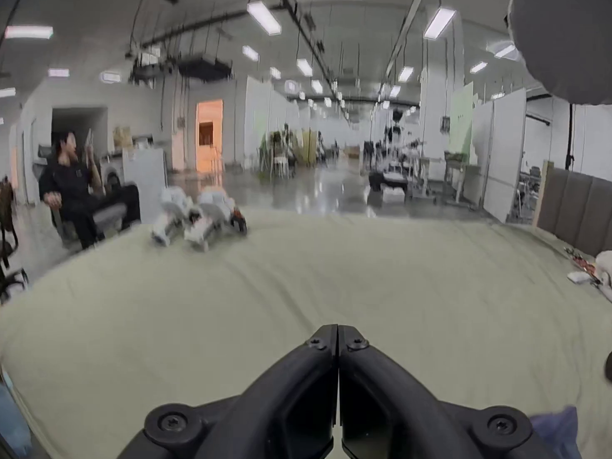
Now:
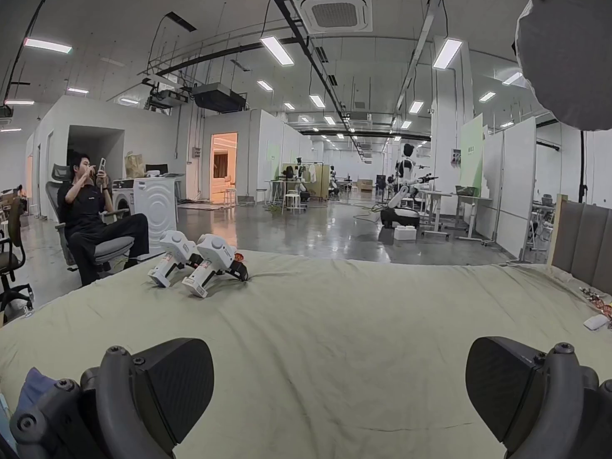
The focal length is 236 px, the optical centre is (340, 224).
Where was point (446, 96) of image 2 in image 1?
[437, 65]
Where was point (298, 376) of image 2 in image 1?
[305, 307]
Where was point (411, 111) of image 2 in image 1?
[400, 78]
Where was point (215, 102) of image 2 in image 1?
[199, 71]
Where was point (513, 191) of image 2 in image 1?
[501, 159]
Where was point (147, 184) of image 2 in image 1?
[136, 155]
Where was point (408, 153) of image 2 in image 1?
[397, 119]
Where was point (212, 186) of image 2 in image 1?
[198, 155]
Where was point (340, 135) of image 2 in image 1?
[327, 101]
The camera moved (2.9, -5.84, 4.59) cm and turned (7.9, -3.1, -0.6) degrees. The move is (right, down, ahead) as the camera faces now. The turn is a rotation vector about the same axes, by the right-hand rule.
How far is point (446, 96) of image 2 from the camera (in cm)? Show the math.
In image 1: (437, 65)
Lens distortion: too large to triangulate
Depth by eye ≈ 517.8 cm
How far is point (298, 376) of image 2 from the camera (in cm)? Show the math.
In image 1: (305, 307)
Lens distortion: too large to triangulate
Depth by eye ≈ 37.0 cm
